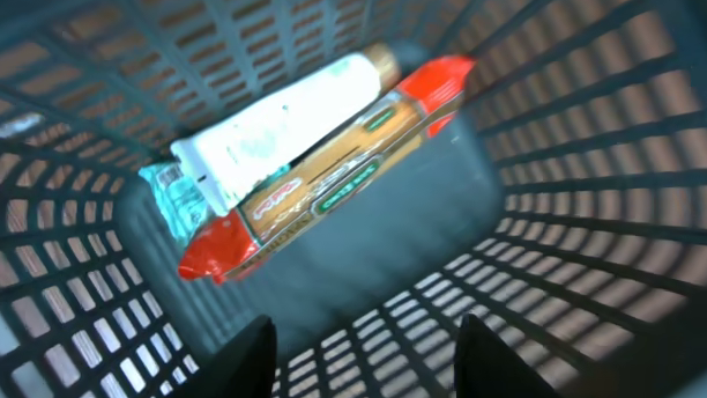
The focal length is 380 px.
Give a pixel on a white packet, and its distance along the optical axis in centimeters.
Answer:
(277,126), 32.7 centimeters

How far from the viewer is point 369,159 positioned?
12.62 inches

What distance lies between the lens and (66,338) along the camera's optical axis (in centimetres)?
23.5

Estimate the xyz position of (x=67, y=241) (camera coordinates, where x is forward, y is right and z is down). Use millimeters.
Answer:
(277, -210, 31)

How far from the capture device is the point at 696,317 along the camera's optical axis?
17.9 cm

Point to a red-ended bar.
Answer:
[324,184]

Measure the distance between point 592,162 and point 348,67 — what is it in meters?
0.21

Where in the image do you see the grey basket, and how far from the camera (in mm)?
(589,168), 275 mm

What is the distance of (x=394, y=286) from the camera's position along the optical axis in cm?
38.7

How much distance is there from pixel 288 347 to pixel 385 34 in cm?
31.4

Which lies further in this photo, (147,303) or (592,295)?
(147,303)

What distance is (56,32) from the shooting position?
0.17m

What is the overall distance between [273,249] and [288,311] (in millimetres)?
90

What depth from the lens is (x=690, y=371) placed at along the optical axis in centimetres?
15.8

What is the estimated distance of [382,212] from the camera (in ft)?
1.28

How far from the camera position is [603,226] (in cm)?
27.0

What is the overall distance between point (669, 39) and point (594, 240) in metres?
0.14

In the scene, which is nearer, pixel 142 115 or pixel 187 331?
pixel 142 115

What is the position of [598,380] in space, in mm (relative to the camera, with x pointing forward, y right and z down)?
(177, 119, 88)
